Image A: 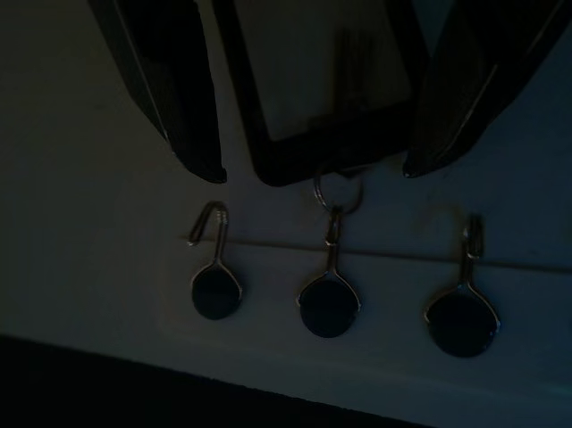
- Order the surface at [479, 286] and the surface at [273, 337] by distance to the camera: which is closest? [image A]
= surface at [479, 286]
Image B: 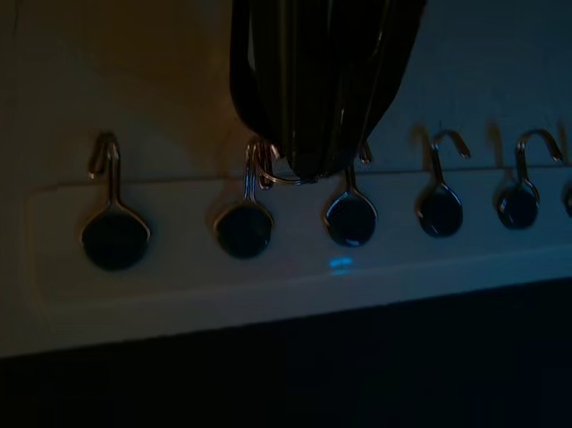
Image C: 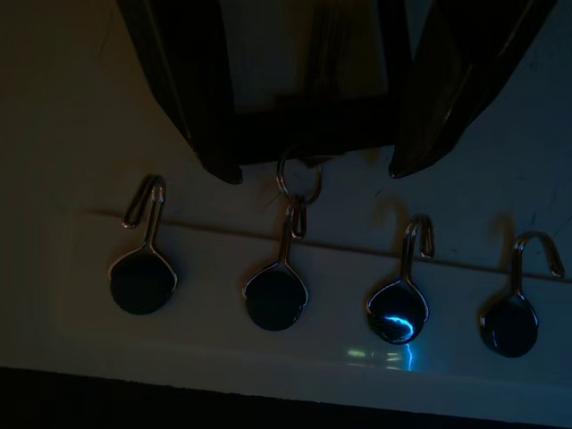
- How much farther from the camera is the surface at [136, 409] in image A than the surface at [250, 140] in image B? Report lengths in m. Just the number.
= 0.02
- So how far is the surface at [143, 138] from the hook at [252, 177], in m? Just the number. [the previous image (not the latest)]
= 0.04
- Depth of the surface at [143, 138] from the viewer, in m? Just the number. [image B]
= 0.12
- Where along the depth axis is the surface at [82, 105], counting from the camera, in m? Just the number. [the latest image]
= 0.11
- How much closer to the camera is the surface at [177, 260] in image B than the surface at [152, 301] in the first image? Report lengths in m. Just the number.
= 0.02
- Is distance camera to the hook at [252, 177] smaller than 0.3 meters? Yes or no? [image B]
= yes
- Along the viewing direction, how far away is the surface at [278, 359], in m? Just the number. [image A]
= 0.13
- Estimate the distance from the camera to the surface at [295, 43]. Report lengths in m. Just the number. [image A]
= 0.13
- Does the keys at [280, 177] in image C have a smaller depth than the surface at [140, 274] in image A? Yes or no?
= yes
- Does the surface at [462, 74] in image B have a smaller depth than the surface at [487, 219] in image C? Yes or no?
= no
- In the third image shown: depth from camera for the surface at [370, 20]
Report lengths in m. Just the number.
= 0.11
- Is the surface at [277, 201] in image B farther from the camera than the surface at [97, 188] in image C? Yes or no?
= yes
